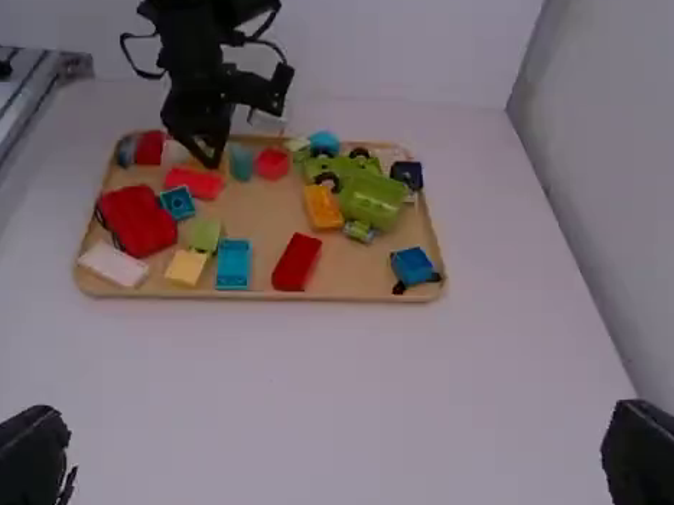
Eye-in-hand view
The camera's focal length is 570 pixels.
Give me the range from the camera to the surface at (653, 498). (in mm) I'd say 84 millimeters.
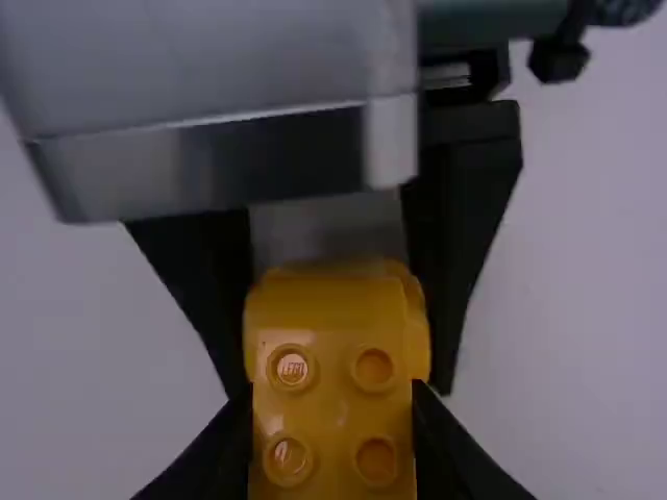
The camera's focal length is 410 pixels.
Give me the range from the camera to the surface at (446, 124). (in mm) I'd say 93 millimeters.
